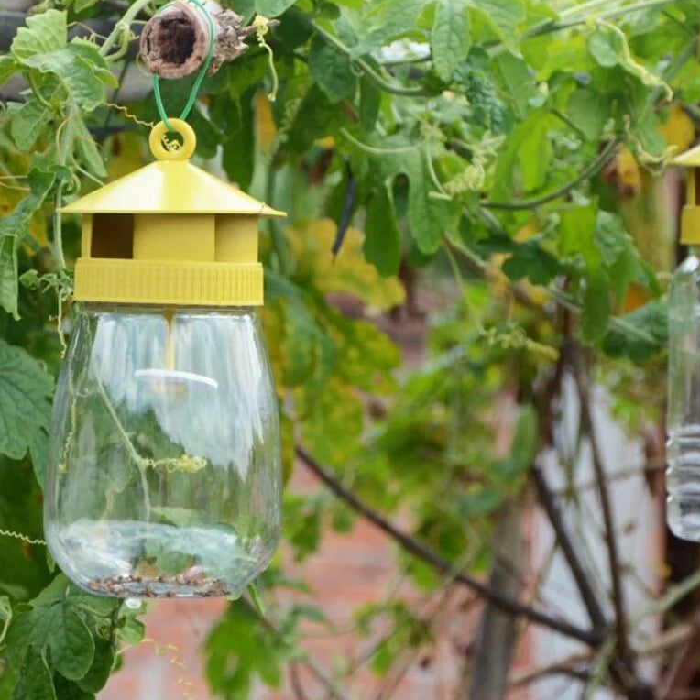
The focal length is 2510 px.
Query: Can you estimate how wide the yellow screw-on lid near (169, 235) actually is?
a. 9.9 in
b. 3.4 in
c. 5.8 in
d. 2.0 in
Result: b.
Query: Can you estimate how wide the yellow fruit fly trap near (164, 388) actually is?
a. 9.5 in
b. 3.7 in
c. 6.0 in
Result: b.
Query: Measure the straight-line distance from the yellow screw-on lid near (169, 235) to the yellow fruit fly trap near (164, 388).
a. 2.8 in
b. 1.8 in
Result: a.
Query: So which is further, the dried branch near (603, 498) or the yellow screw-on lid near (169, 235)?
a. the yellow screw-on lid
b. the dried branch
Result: b.
